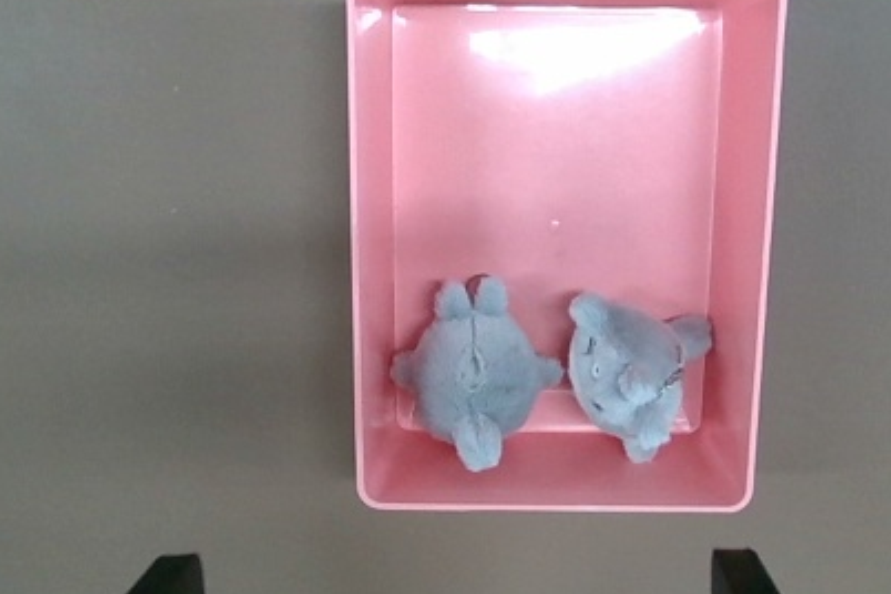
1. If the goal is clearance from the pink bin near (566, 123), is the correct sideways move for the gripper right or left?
left
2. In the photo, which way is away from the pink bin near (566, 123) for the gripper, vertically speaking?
down
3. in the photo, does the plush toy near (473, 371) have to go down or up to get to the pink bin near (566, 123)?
up
